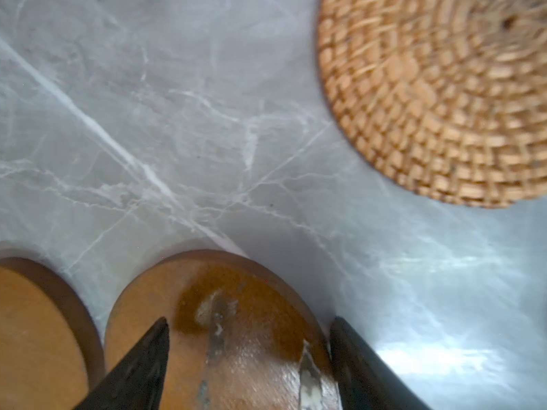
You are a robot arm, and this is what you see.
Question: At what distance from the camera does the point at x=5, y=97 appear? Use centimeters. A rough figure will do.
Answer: 11 centimeters.

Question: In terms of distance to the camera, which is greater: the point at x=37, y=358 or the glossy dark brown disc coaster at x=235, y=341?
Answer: The point at x=37, y=358.

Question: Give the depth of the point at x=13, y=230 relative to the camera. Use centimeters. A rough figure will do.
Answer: 12 centimeters.

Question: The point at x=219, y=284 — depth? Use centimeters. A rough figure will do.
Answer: 9 centimeters.

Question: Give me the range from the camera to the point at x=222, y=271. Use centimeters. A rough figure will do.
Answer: 9 centimeters.

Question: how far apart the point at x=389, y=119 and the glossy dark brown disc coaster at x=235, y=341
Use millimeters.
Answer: 95 millimeters.

